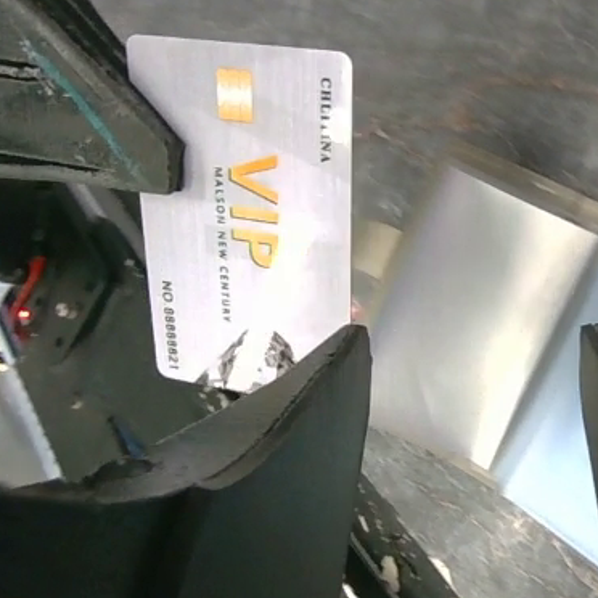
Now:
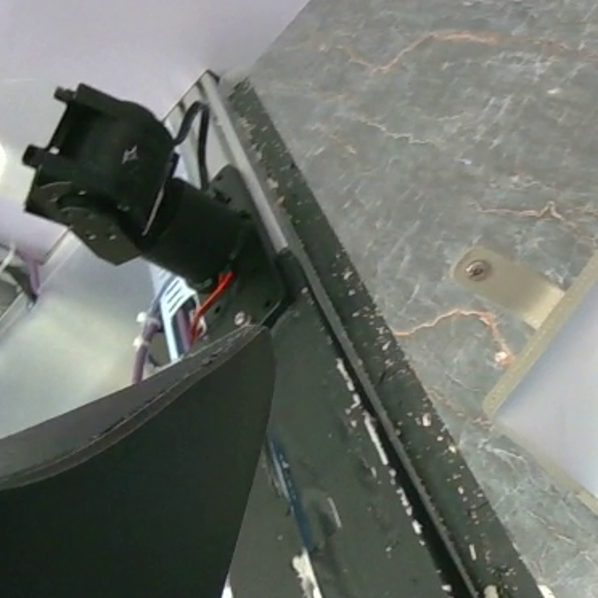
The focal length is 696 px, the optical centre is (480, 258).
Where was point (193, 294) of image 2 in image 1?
[10, 287]
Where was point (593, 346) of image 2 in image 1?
[437, 296]
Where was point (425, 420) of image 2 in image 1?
hidden
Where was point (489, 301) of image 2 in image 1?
hidden
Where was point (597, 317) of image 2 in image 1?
[435, 262]
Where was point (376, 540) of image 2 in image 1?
hidden
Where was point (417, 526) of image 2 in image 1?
hidden
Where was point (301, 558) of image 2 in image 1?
hidden
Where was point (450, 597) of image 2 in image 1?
[344, 583]
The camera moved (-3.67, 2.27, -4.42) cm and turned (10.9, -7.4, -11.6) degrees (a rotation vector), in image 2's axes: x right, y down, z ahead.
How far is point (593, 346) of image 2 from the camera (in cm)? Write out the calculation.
Match in image 1: (437, 296)
Lens distortion: small
Corrected for the turn = (437, 296) rotated by (-10.9, 7.4, 11.6) degrees = (506, 430)
Disparity in x = 506 − 593 = -87 px
Pixels from centre = 506 − 480 = 26 px
Depth = (focal length × move right − pixels from centre × move ahead) / disparity = (696 × (-3.67) − 26 × (-4.42)) / (-87) = (-2554.32 − (-114.92)) / (-87) = -2439.4 / (-87) = 28.0 cm
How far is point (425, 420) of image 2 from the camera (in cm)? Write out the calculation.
Match in image 1: hidden, so can't triangulate
Depth by eye ≈ 35.0 cm
